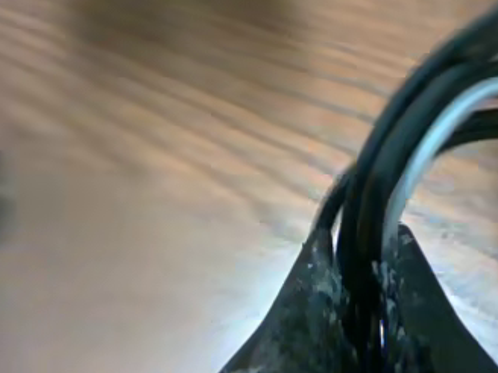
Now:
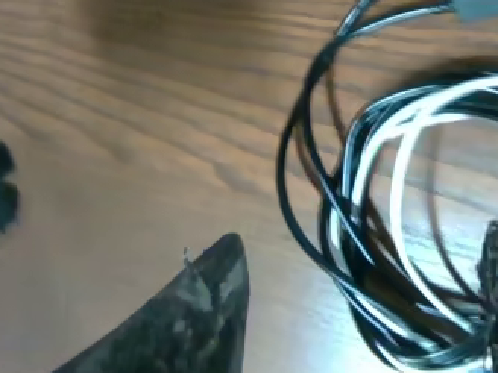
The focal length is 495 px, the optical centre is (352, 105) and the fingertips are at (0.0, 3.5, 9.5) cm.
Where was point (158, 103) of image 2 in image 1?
[184, 117]
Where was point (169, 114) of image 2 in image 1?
[199, 133]
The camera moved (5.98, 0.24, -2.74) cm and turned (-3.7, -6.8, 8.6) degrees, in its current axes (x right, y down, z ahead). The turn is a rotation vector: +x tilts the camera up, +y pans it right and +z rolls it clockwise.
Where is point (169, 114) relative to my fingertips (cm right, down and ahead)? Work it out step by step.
Same point in image 1: (199, 133)
Lens distortion: small
Corrected for the turn = (199, 133) rotated by (3.7, 6.8, -8.6) degrees = (265, 118)
Shift in x = 265 - 169 = 96 px
Pixels from centre = 265 - 352 = -87 px
Depth = (focal length * move right - pixels from centre * move ahead) / shift = (495 * 5.98 - (-87) * (-2.74)) / 96 = (2960.1 - 238.38) / 96 = 2721.72 / 96 = 28.4 cm
Right of the camera = (x - centre x) * depth / focal length = (169 - 352) * 28.4 / 495 = -10.5 cm
Down from the camera = (y - centre y) * depth / focal length = (114 - 105) * 28.4 / 495 = 0.5 cm
Offset = (right, down, depth) - fingertips = (-10.5, 0.5, 28.4) - (0.0, 3.5, 9.5) = (-10.5, -3.0, 18.9) cm
Is that point where the fingertips would close? no
